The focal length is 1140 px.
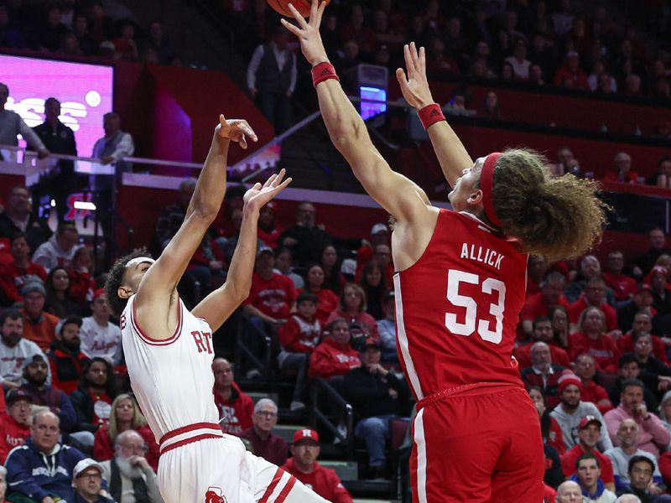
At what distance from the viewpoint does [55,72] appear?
1702 cm

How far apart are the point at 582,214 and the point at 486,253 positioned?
16.9 inches

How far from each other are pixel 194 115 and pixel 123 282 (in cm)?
1234

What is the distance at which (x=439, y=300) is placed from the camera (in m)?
4.71

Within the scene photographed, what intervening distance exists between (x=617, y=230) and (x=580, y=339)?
11.5ft

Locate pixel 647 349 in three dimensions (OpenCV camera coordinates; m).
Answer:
(3.87, 1.21, 14.15)

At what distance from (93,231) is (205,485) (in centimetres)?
989

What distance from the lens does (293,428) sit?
1240 cm

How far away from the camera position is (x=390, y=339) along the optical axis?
13.5 metres

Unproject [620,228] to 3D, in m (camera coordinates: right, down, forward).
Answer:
(4.33, -0.35, 17.38)

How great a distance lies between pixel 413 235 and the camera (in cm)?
473

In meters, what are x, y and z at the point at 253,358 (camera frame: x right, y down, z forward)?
(-0.94, 1.22, 13.08)

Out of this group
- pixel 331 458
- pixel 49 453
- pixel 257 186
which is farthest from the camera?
pixel 331 458

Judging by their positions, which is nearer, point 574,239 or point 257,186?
point 574,239

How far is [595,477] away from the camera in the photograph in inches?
445

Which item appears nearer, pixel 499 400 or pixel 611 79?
pixel 499 400

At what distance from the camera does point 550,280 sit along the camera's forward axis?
49.3ft

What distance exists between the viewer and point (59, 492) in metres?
9.75

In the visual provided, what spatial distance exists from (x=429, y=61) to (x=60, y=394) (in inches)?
457

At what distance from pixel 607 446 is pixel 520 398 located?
818 cm

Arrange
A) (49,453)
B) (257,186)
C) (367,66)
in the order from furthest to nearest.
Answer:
1. (367,66)
2. (49,453)
3. (257,186)

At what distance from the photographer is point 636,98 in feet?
68.7

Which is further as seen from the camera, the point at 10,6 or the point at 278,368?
the point at 10,6
